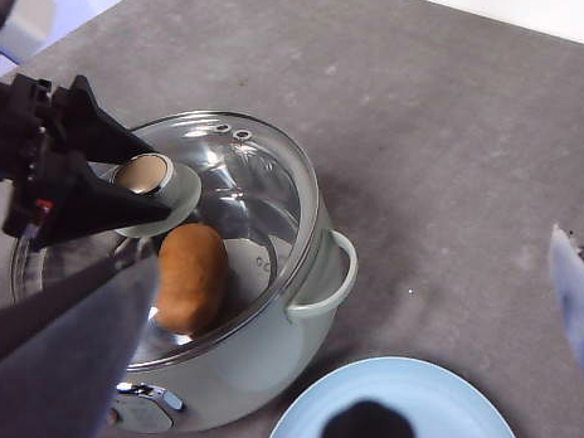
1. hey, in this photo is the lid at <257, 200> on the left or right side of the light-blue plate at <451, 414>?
Left.
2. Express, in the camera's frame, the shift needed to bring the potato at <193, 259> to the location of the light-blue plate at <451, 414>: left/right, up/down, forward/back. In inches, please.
Right by 8.0 inches, then down by 4.6 inches, then back by 0.5 inches.
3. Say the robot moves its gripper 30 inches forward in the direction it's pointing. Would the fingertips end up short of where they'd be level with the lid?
No.
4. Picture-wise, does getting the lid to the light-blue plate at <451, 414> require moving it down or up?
Down.
